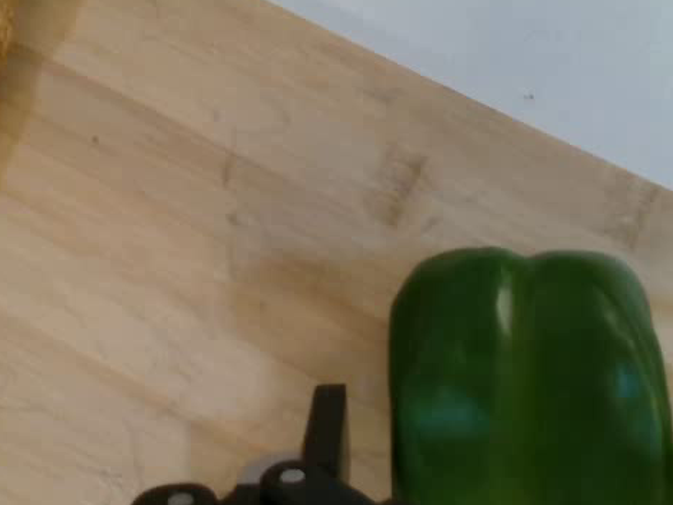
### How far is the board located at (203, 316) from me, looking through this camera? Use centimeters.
25.2 centimeters

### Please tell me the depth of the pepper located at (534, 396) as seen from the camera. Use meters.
0.184 meters

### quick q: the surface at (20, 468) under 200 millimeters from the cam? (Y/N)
N

